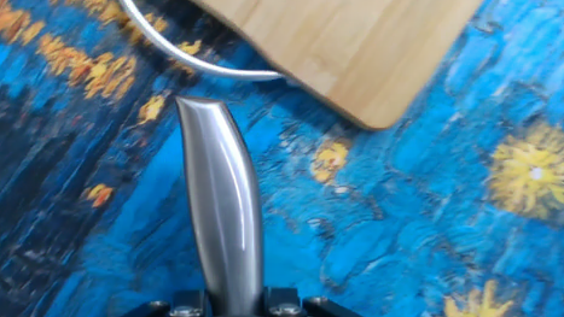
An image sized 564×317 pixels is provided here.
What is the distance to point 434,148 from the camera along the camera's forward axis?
0.296 metres

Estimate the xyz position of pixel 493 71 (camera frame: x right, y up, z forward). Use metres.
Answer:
(0.111, 0.046, 0.297)

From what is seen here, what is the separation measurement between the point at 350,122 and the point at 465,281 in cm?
10.4

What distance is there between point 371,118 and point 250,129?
6.3 centimetres

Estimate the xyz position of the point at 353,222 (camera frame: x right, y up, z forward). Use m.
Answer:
(0.038, -0.034, 0.294)

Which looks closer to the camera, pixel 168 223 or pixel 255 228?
pixel 255 228

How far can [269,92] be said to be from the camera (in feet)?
0.950

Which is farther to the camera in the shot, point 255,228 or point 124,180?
point 124,180

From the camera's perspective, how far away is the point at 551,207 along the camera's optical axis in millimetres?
301

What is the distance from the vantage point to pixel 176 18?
0.931ft

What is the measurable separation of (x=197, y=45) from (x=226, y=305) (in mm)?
167

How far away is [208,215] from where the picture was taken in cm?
16.1

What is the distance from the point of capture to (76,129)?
0.283 meters

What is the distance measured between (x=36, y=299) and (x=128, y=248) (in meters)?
0.055

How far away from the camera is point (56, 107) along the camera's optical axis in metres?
0.281

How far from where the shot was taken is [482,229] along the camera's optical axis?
0.299 meters

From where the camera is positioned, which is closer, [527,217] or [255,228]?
[255,228]

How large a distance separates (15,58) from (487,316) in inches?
11.22

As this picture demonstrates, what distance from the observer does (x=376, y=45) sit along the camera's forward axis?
0.277m

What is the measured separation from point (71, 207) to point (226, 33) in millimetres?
124

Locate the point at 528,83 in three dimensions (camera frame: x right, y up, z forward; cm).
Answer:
(13.0, 4.0, 29.8)
